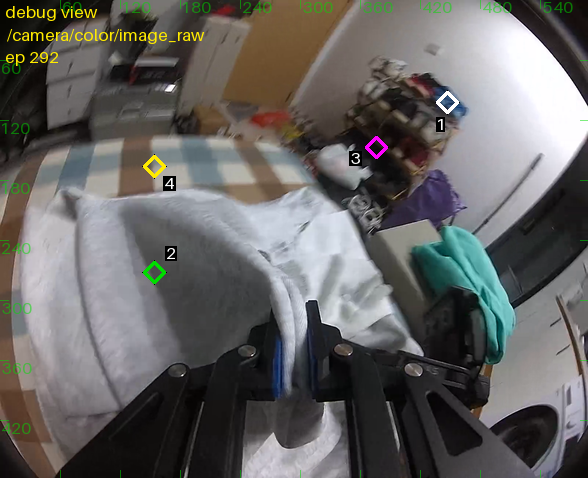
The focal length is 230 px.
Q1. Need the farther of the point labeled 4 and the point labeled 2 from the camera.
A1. The point labeled 4

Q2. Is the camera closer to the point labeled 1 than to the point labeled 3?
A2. Yes

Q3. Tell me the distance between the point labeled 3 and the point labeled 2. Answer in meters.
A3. 1.370 metres

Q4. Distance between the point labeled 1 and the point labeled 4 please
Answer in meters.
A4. 1.269 metres

